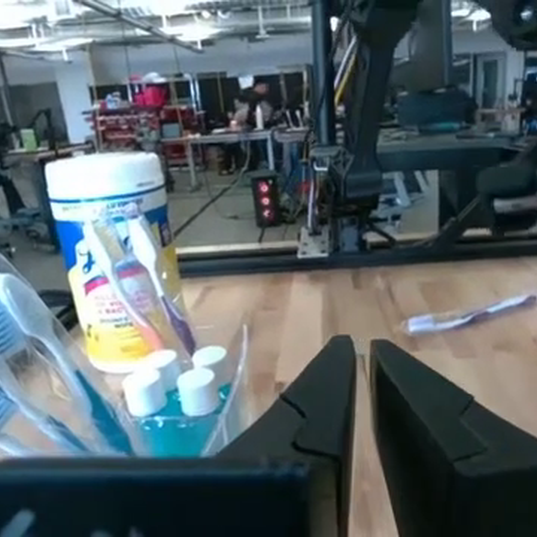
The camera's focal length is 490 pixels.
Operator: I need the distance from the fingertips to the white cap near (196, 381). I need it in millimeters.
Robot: ~212 mm
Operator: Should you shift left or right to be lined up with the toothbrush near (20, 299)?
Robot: left
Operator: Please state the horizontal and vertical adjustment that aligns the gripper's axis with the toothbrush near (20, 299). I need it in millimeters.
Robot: left: 141 mm, down: 27 mm
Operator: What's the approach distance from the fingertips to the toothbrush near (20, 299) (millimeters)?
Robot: ~98 mm
